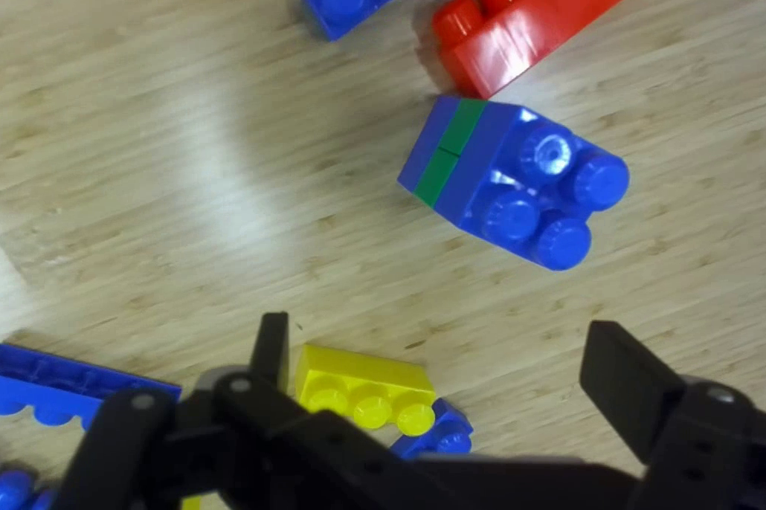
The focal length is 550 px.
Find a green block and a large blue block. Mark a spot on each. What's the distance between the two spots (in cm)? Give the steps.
Green block: at (442, 162), depth ~ 31.0 cm
Large blue block: at (532, 179), depth ~ 24.9 cm
Difference in the image plane ~ 3.6 cm
Depth difference = 31.0 - 24.9 = 6.1 cm
Straight-line distance = sqrt(difference in the image plane**2 + depth difference**2) = sqrt(3.6**2 + 6.1**2) = 7.1 cm
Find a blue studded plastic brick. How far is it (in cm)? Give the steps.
Position in the image: (39, 380)
Edge pixels: (69, 420), (83, 362)
Span in pixels = sqrt((83 - 69)**2 + (420 - 362)**2) = 60 px
Physical span ~ 4.1 cm
Depth = focal length * physical span / span in pixels = 550 * 4.1 / 60 = 37.6 cm
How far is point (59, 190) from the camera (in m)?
0.343
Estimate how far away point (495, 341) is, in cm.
43.3
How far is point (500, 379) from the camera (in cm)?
44.7
